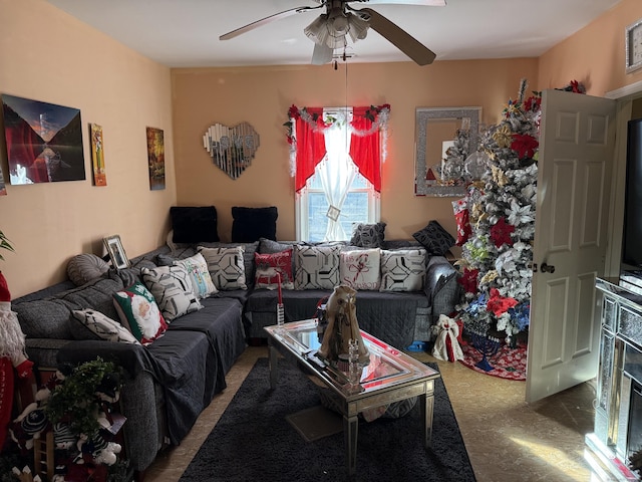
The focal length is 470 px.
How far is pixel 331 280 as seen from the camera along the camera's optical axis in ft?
14.1

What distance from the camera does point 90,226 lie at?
3.51 metres

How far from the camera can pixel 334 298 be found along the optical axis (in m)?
2.57

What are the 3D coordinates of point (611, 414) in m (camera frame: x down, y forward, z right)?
(0.91, 2.46, 1.53)

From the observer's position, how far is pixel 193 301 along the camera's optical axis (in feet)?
11.9

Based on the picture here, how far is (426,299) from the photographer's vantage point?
3965 mm

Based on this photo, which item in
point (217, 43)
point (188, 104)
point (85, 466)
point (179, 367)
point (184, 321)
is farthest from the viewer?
point (188, 104)

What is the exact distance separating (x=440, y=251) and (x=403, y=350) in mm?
1097

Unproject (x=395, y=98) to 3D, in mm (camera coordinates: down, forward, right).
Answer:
(-1429, 4688, 753)

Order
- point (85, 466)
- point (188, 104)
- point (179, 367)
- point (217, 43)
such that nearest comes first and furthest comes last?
point (85, 466) < point (179, 367) < point (217, 43) < point (188, 104)

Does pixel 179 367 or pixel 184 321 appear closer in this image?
pixel 179 367

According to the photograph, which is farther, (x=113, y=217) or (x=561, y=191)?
(x=113, y=217)

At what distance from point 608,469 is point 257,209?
3.55 m

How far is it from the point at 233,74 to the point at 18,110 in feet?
7.90

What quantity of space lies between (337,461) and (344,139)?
10.5 ft

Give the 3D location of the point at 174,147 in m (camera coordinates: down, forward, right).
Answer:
(-1.00, 4.95, -1.56)

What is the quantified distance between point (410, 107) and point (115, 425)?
150 inches

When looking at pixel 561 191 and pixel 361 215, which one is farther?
pixel 361 215

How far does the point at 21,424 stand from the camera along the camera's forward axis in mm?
2127

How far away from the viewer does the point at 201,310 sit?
143 inches

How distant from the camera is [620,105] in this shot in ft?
10.1

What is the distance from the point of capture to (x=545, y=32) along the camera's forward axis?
3715mm

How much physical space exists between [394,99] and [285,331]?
274 centimetres
